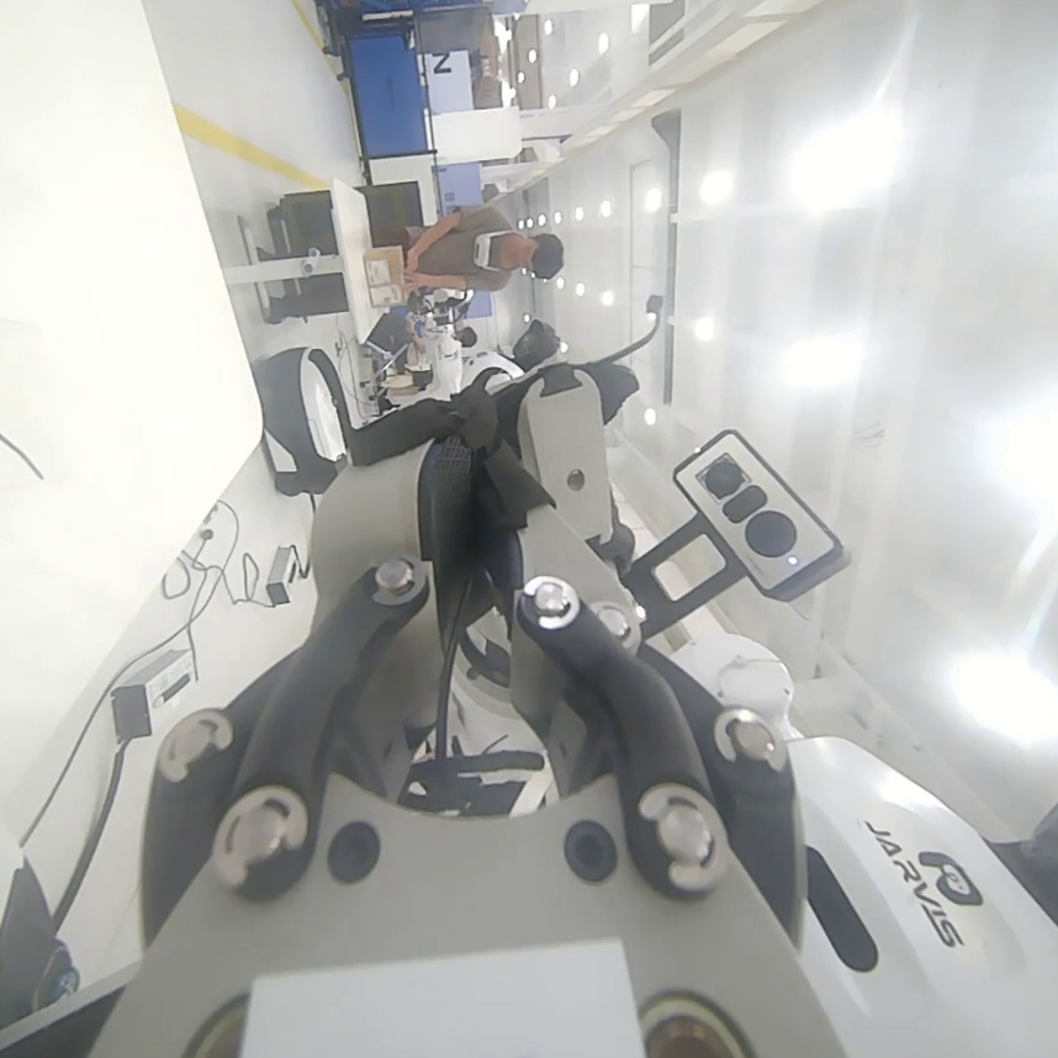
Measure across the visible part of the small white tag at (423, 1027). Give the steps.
True size ≈ 3.5 cm
Endpoints: (247, 1027), (639, 1027)
Apparent size = 639 - 247 = 392 px
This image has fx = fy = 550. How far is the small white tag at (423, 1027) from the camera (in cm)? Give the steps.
Depth = focal length · true size / apparent size = 550 · 3.5 / 392 = 4.9 cm
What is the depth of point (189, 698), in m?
1.659
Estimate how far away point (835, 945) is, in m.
0.341
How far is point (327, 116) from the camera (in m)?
5.133
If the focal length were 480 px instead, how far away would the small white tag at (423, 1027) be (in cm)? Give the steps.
Depth = focal length · true size / apparent size = 480 · 3.5 / 392 = 4.3 cm
